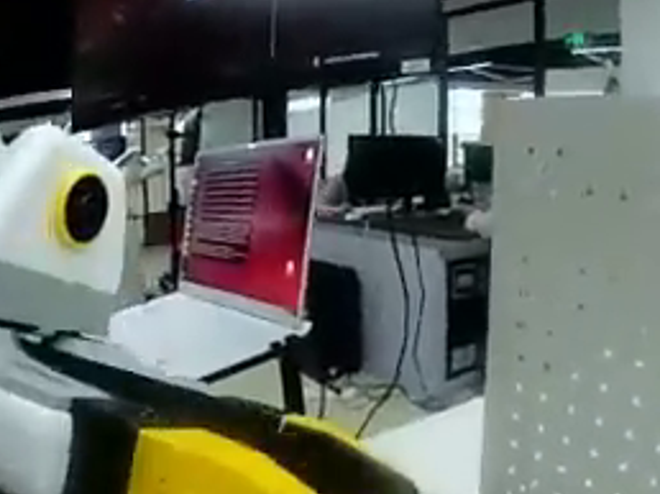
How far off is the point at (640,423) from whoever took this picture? 29.3 centimetres.
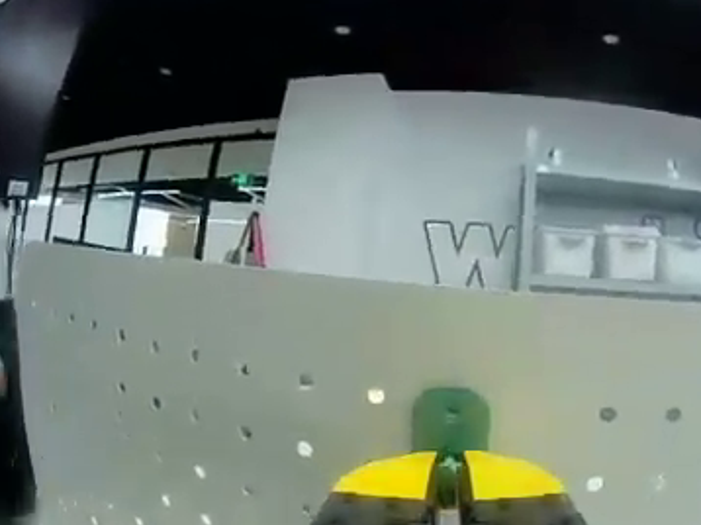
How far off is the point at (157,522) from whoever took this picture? 16.4 centimetres.
